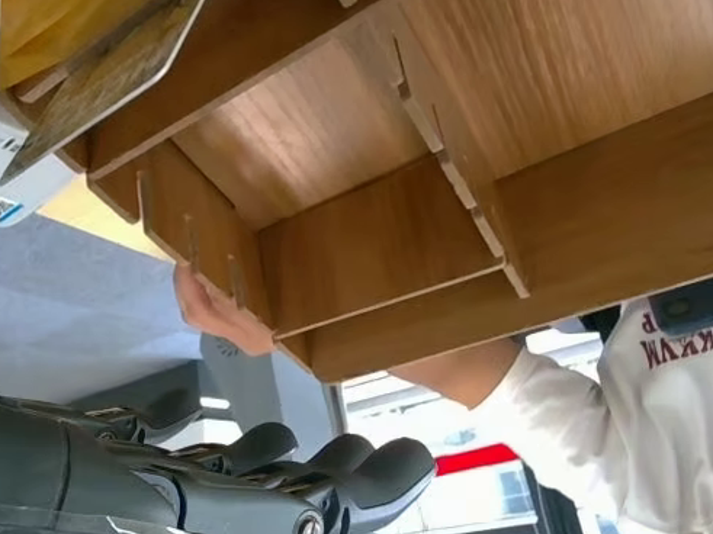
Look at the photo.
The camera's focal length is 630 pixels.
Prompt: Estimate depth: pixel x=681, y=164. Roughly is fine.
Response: 24cm

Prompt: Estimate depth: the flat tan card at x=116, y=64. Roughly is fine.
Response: 15cm

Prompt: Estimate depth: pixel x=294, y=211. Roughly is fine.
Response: 28cm

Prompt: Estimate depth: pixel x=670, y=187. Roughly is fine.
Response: 24cm

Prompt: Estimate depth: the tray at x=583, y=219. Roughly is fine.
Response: 25cm

